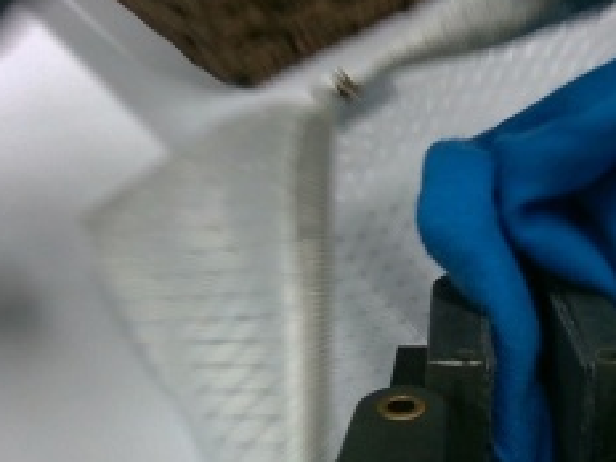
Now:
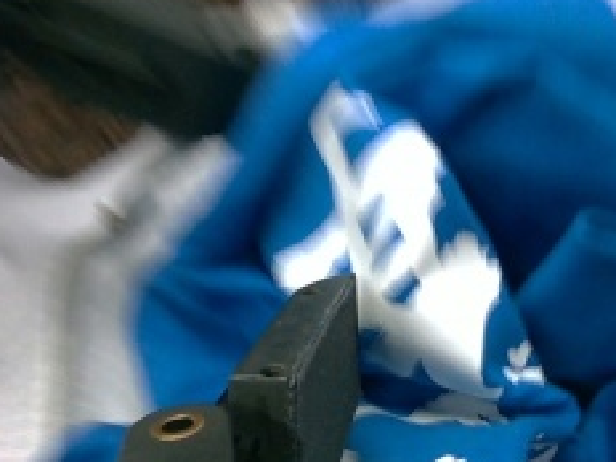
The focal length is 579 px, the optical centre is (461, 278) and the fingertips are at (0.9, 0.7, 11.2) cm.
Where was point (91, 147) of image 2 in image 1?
[279, 54]
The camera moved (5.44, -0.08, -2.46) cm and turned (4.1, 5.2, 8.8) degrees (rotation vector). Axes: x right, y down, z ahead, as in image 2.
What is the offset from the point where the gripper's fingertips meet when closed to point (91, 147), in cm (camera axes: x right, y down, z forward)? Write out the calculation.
Same point in image 1: (279, 54)
Lens distortion: small
Corrected for the turn = (279, 54) rotated by (-4.1, -5.2, -8.8) degrees = (195, 128)
Shift in x = 195 - 91 = 104 px
Pixels from centre = 195 - 461 = -266 px
Depth = (focal length * move right - pixels from centre * move ahead) / shift = (579 * 5.44 - (-266) * (-2.46)) / 104 = (3149.76 - 654.36) / 104 = 2495.4 / 104 = 24.0 cm
Right of the camera ≈ -15.5 cm
Down from the camera ≈ -5.5 cm
Offset = (right, down, depth) - fingertips = (-15.5, -5.5, 24.0) - (0.9, 0.7, 11.2) = (-16.4, -6.2, 12.8) cm
Is that point where the fingertips would close? no
